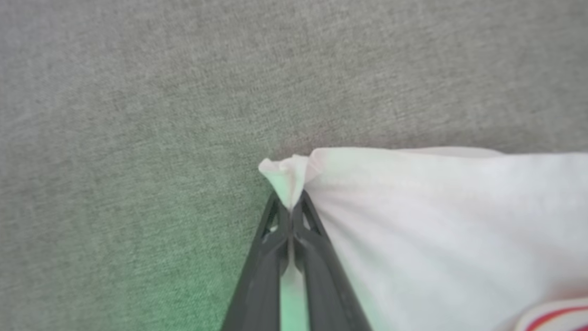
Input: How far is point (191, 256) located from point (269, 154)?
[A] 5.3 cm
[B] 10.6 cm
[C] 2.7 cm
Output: A
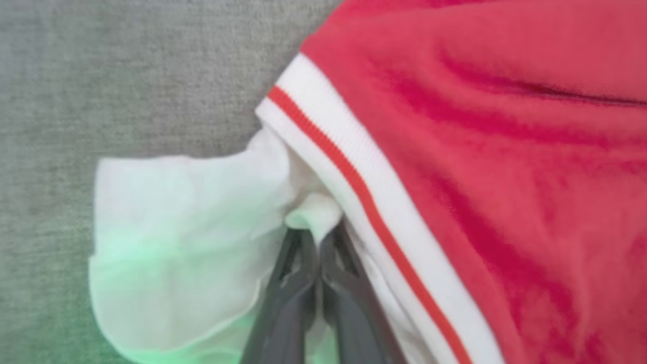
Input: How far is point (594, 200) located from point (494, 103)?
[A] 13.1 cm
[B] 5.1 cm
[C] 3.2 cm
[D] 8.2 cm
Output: B
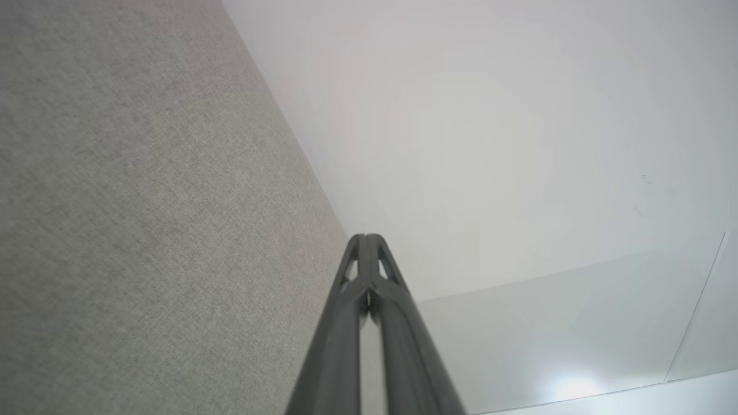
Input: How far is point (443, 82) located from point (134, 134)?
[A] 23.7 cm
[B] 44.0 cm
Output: B
